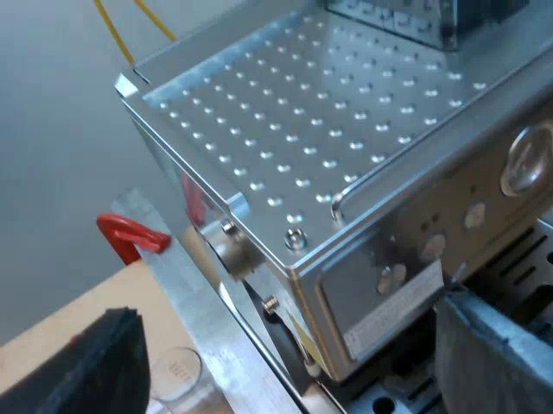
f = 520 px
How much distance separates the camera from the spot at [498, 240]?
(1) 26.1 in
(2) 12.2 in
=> 2
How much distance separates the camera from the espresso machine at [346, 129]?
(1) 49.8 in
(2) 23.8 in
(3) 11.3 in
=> 3
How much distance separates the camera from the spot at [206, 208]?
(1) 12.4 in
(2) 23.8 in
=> 1
